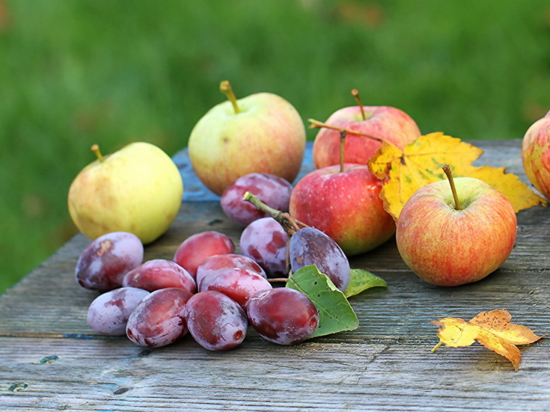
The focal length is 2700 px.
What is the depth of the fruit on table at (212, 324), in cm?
152.5
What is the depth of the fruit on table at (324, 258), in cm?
156.0
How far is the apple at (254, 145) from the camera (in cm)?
173.1
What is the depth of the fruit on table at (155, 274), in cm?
156.9
